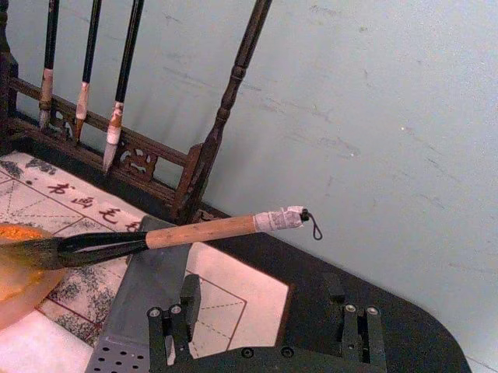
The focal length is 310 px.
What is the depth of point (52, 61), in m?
0.30
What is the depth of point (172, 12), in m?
0.38
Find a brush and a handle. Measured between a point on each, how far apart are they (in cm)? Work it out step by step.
Brush: at (114, 123), depth ~ 30.4 cm
Handle: at (288, 217), depth ~ 20.0 cm
Difference in the image plane ~ 17.9 cm
Depth difference = 30.4 - 20.0 = 10.4 cm
Distance = sqrt(difference in the image plane**2 + depth difference**2) = sqrt(17.9**2 + 10.4**2) = 20.7 cm
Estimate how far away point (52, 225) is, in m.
0.31
